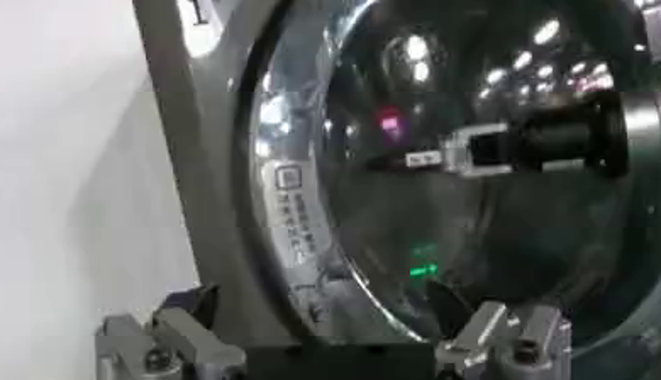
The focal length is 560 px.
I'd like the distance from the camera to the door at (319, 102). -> Roughly 57.6 cm.
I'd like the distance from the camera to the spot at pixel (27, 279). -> Roughly 121.2 cm.
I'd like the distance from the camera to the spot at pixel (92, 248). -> Roughly 124.0 cm.
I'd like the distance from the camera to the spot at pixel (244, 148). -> Roughly 56.9 cm.
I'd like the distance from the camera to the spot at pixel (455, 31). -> Roughly 61.3 cm.
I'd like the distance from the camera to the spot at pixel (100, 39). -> Roughly 124.1 cm.
